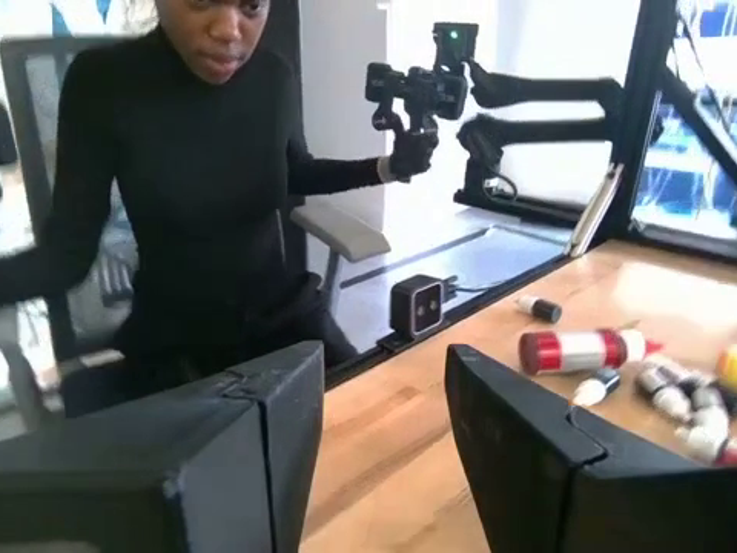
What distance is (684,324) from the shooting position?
51.3 cm

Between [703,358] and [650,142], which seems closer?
[703,358]

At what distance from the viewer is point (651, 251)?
0.707 m

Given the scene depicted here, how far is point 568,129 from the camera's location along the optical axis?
77.6cm

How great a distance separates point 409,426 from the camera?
366 mm

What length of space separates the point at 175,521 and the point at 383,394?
1.227 feet

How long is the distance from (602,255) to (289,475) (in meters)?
0.701

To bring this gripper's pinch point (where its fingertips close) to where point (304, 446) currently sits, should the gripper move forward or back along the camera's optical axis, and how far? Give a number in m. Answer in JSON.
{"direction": "back", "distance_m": 0.028}

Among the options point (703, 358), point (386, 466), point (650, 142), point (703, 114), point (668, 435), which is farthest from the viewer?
point (650, 142)

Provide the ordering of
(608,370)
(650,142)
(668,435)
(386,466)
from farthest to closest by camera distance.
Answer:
1. (650,142)
2. (608,370)
3. (668,435)
4. (386,466)

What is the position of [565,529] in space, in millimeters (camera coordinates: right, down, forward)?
(24, 31, 61)

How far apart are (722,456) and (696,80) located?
1.630ft

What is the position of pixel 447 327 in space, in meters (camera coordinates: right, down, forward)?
(0.078, 0.051, 0.503)

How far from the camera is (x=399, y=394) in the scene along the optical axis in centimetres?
40.1

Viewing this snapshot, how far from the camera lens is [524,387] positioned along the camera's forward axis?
0.082 meters

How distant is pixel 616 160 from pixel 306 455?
28.79 inches

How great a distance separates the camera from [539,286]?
1.957ft

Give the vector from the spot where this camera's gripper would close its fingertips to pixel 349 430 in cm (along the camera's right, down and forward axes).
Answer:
(-1.9, 9.3, 25.1)

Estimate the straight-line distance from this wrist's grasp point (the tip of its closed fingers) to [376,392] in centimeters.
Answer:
30.3

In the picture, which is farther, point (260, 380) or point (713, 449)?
point (713, 449)

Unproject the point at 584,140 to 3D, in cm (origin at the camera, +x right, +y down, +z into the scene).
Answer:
(32.8, -20.7, 77.4)

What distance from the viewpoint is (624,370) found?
0.432 meters

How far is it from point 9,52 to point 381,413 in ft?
3.019

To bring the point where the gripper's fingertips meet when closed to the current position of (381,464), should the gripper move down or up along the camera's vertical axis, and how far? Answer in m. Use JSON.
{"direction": "down", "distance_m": 0.106}

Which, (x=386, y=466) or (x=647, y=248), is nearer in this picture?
(x=386, y=466)

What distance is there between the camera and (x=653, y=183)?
74.3 cm

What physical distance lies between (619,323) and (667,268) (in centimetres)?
19.3
